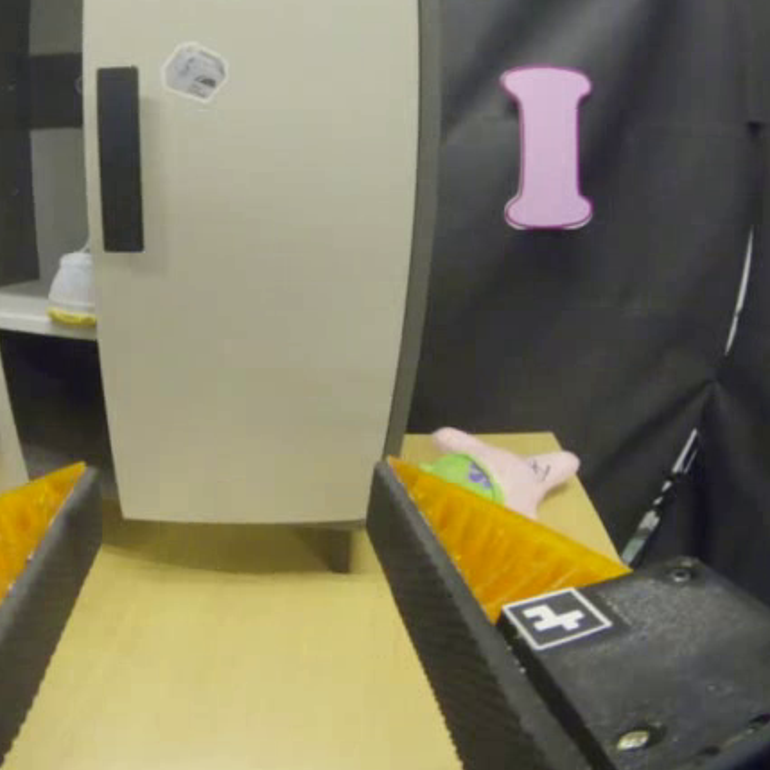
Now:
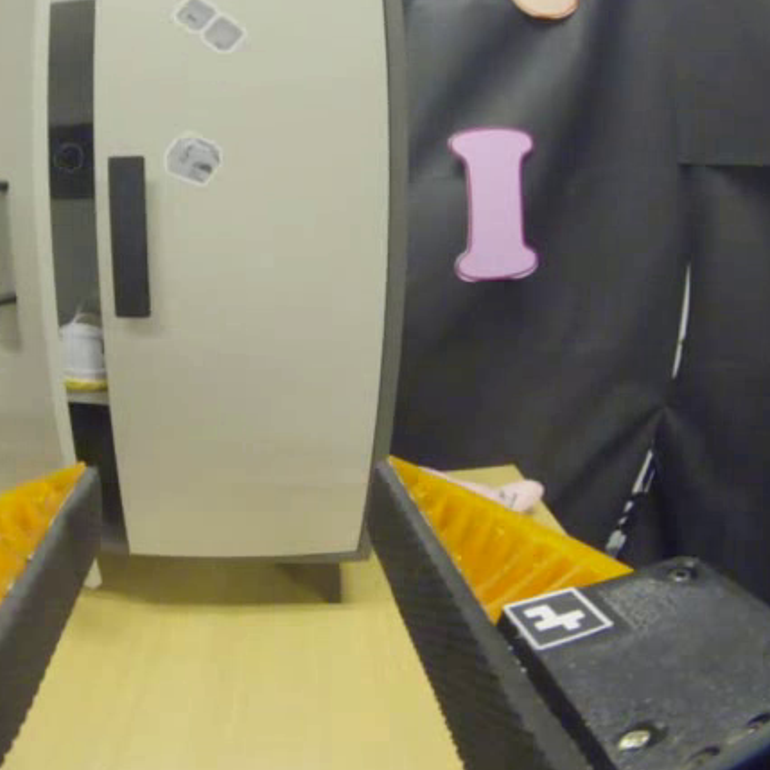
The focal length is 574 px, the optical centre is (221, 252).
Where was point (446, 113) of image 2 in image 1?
[496, 51]
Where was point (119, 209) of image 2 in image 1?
[108, 127]
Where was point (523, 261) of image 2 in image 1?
[577, 211]
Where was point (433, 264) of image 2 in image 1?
[479, 208]
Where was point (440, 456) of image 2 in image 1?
[476, 417]
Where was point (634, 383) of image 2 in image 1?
[686, 352]
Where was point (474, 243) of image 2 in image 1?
[525, 188]
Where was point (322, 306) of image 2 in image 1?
[339, 242]
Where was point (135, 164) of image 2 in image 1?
[127, 76]
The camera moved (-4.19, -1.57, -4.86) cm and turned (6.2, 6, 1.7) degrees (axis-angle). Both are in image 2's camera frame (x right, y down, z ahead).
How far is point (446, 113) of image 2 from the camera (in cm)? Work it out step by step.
Match in image 1: (496, 51)
Lens distortion: too large to triangulate
Depth by eye ~ 97.9 cm
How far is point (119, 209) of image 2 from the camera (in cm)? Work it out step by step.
Match in image 1: (108, 127)
Lens distortion: too large to triangulate
Depth by eye ~ 45.7 cm
